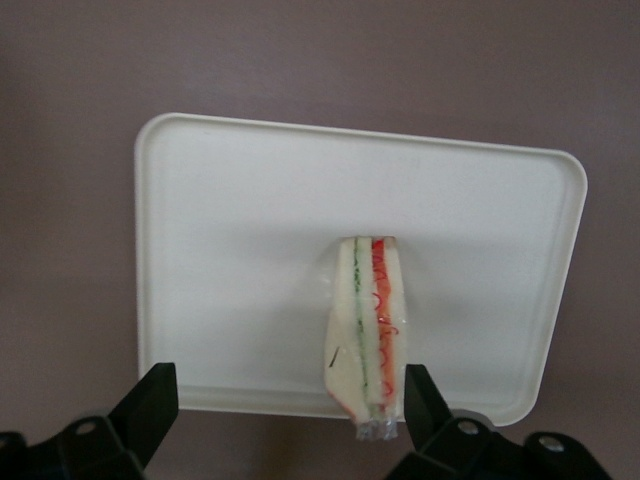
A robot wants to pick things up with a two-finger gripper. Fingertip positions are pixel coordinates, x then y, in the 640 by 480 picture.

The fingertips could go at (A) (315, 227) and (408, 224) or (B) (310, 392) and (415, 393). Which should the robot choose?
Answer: B

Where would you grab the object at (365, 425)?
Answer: [[322, 379], [407, 386]]

